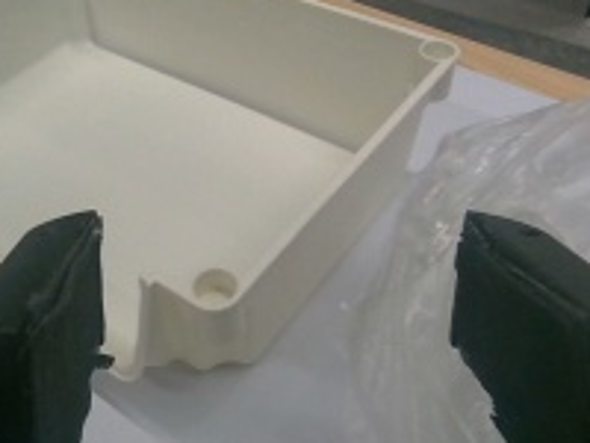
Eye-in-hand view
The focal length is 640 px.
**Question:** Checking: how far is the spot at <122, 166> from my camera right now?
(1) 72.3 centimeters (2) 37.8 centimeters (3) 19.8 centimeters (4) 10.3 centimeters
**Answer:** 2

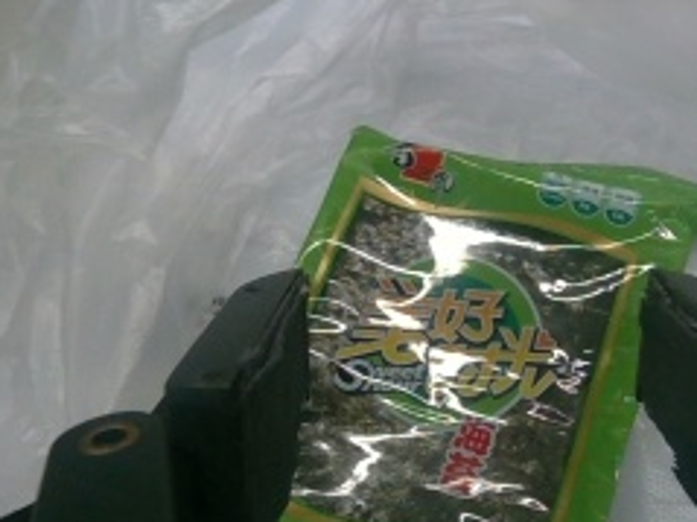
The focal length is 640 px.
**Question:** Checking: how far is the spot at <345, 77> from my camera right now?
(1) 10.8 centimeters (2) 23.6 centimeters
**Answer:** 2

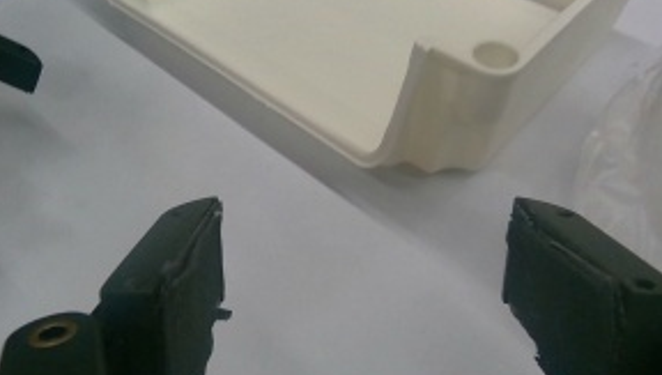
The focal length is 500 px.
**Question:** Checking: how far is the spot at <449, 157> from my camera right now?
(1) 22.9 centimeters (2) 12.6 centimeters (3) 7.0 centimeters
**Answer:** 1

